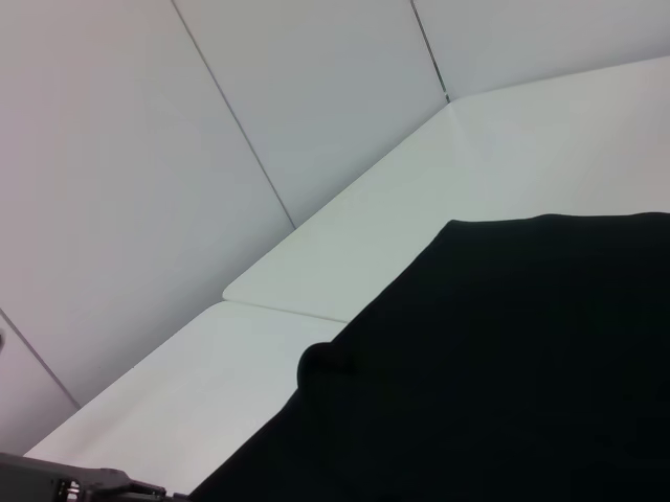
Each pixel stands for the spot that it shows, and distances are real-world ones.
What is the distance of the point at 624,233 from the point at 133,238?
59.0cm

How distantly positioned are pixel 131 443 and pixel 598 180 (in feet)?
1.796

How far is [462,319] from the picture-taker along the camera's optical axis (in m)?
0.562

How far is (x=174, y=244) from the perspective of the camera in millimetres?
873

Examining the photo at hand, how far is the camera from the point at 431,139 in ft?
3.350

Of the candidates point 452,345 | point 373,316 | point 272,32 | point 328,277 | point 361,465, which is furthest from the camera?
point 272,32

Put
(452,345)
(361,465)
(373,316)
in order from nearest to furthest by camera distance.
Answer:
1. (361,465)
2. (452,345)
3. (373,316)

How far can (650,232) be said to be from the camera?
547 mm

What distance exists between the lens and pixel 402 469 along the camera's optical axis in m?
0.440

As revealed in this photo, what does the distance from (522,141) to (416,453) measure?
1.725 feet

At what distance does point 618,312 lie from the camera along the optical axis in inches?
18.92

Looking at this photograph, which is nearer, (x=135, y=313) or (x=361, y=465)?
(x=361, y=465)

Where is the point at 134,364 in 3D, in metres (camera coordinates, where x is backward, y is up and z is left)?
(-0.861, -0.151, 0.279)

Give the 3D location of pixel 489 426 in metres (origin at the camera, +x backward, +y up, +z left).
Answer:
(-0.438, -0.119, -0.102)

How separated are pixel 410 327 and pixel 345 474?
167mm

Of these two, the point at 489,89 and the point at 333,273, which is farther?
the point at 489,89

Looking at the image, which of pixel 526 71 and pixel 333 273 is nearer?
pixel 333 273

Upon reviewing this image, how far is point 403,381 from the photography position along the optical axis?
52.3 cm

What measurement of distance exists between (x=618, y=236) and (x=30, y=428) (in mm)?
707

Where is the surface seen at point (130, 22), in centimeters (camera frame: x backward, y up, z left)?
(-79.7, 28.7, 26.3)

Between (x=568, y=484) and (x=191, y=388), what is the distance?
424 mm

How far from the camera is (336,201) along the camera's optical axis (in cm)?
98.3

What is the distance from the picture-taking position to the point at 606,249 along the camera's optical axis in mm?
555
